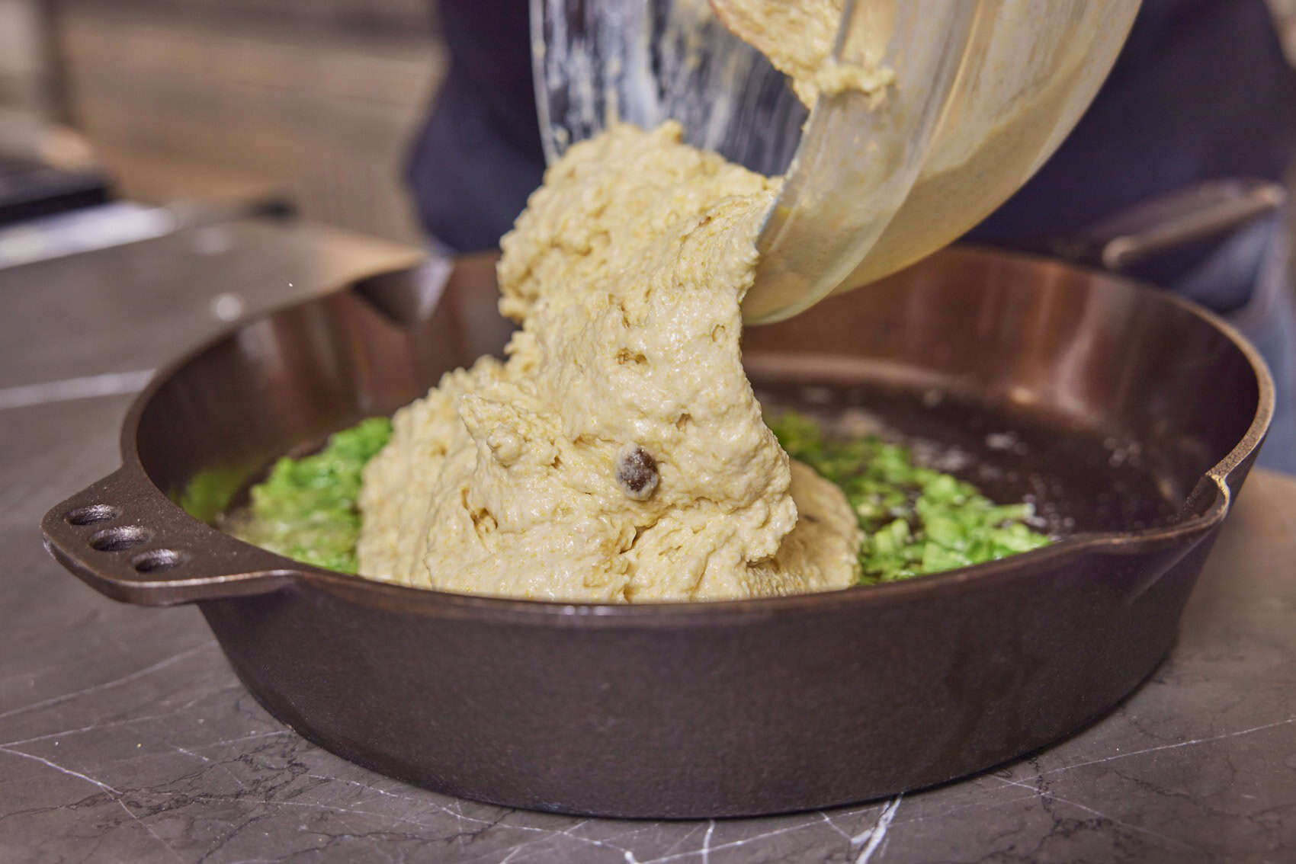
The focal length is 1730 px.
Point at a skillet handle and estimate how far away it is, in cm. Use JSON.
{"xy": [152, 545], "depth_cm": 45.2}
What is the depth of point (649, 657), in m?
0.416
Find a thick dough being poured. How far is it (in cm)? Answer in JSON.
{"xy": [612, 407], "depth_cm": 49.2}
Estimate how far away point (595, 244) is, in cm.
55.9
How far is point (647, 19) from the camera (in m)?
0.680
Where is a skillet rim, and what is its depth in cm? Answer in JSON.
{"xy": [726, 608], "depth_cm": 40.6}
